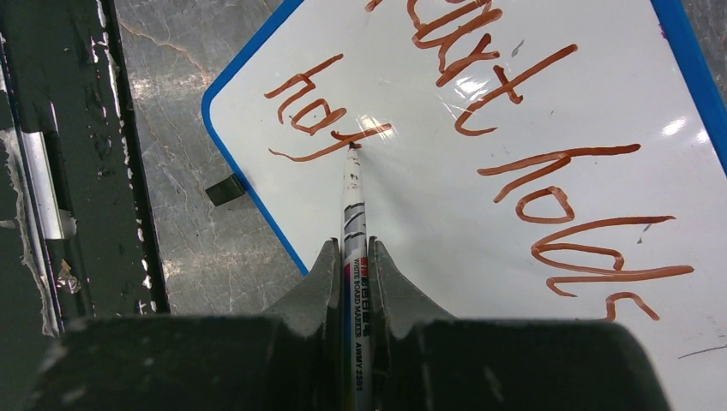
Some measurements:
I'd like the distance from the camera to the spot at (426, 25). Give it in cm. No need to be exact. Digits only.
14
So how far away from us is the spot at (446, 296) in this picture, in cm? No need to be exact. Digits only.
20
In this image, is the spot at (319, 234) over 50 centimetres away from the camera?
No
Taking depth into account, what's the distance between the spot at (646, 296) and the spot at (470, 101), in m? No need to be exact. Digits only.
0.11
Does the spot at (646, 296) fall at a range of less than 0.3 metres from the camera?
Yes
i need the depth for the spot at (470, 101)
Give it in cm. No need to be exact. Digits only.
15
